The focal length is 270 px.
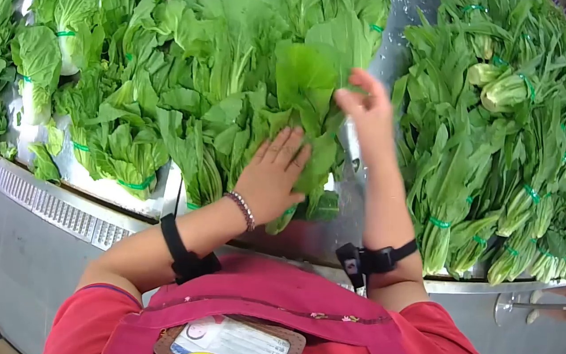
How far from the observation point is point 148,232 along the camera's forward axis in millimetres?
313

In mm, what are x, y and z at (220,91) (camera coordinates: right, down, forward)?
(-96, -131, 399)

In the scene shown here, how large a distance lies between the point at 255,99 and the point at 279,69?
5.8 centimetres

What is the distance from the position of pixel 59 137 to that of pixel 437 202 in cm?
86.8

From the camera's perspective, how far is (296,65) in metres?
0.361

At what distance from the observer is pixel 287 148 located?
0.409 m

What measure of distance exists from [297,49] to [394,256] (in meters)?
0.325

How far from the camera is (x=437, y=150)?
1.401 feet

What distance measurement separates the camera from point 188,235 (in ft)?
1.053

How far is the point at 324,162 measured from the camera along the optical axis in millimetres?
443

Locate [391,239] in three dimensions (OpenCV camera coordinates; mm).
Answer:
(156, 91, 365)

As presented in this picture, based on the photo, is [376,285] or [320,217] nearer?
[376,285]

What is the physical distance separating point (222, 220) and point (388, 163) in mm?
234

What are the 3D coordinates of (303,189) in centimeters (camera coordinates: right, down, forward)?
(3.4, 2.0, 44.6)

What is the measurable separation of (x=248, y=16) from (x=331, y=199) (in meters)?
0.368

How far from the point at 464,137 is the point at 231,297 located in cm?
42.4

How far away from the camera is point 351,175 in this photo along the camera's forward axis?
0.536 m

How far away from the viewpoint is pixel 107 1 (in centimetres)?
38.4

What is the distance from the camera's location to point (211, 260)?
0.377 m
